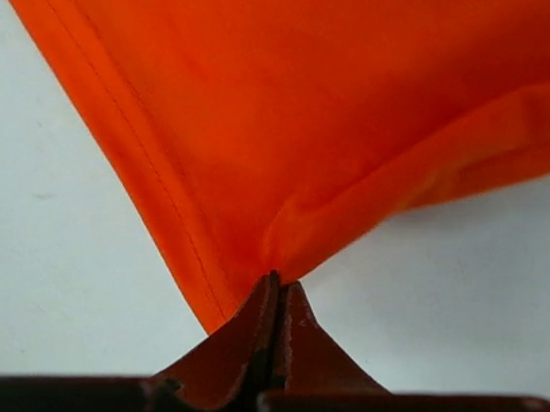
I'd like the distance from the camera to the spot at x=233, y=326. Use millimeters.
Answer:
105 mm
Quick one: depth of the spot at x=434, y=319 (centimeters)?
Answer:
18.2 cm
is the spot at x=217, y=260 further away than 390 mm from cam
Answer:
No
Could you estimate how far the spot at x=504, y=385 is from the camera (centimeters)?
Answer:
18.7 cm
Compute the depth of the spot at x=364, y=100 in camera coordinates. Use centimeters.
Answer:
15.2 cm
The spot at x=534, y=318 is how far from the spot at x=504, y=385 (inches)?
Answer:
1.3 in
